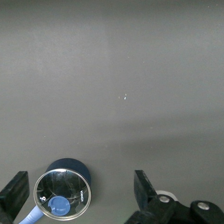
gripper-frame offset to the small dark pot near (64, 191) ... 7 centimetres left, 20 centimetres down and 35 centimetres forward
